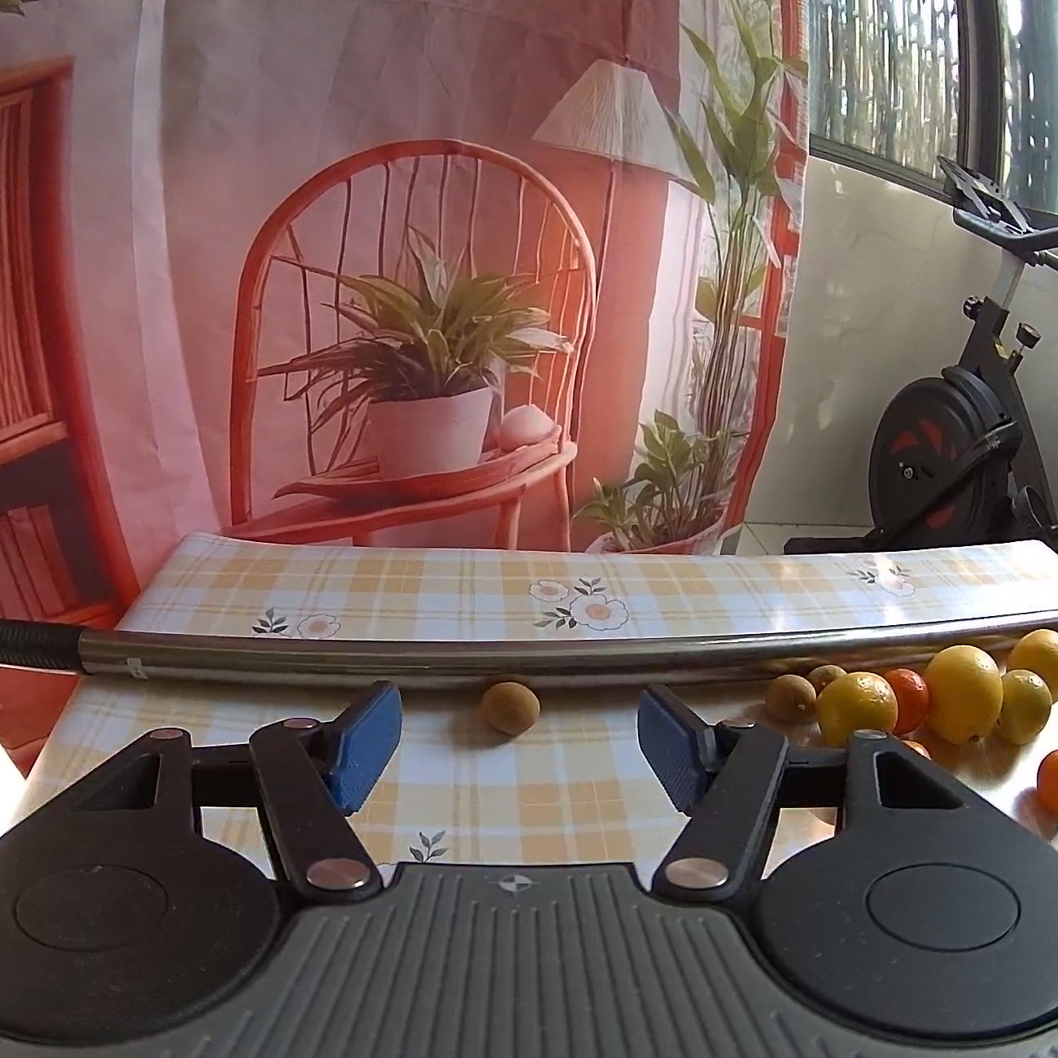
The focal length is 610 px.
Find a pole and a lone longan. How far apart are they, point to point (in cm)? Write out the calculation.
Pole: pixel (448, 652), depth ≈ 31.5 cm
Lone longan: pixel (510, 706), depth ≈ 29.4 cm
Gap in the image plane ≈ 4.1 cm
Depth gap = 31.5 − 29.4 = 2.1 cm
Distance = √(gap in the image plane² + depth gap²) = √(4.1² + 2.1²) = 4.6 cm
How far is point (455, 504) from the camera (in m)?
0.650
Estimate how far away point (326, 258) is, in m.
0.447
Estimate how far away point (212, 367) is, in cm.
43.5
